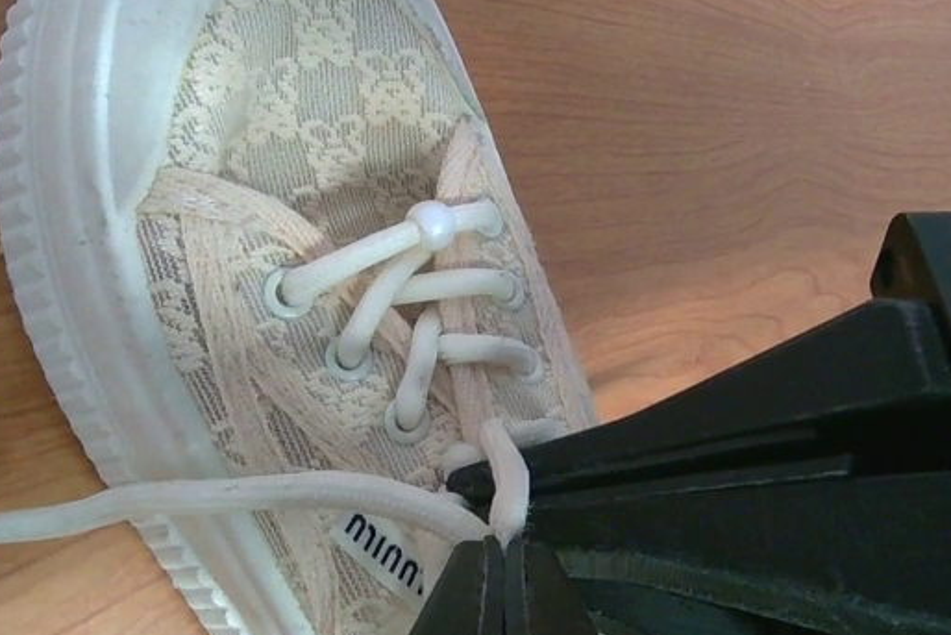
Could you work out how far sideways the hand must move to line up with the shoe @ (278, 276) (mm)? Leave out the unit. Use signs: + is left. 39
After a 70 mm push forward along its pointing axis, is the end effector still shy of the shoe @ (278, 276)? Return a boolean. False
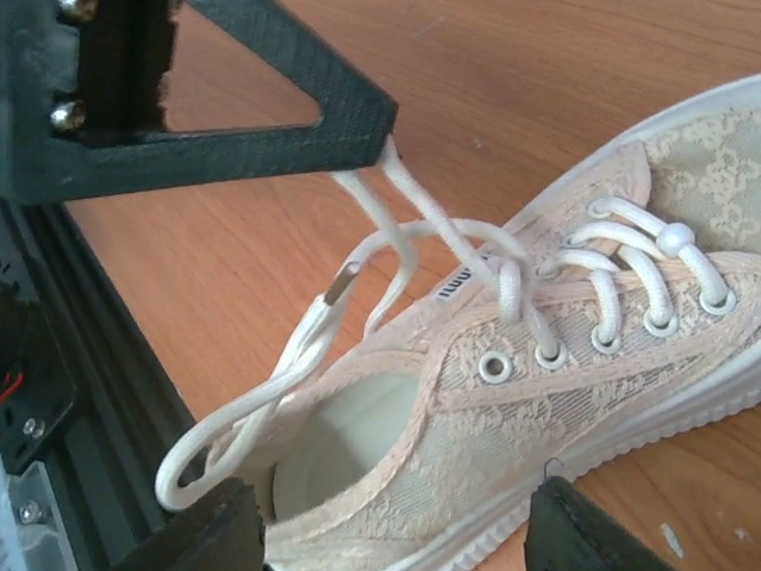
Could you work out how far sideways the hand must move to line up with the shoe @ (652, 298) (mm)? Leave out the unit. Use signs: + is left. -71
After a 40 mm push forward along its pointing axis, is the end effector still shy of the shoe @ (652, 298)? Return a boolean. True
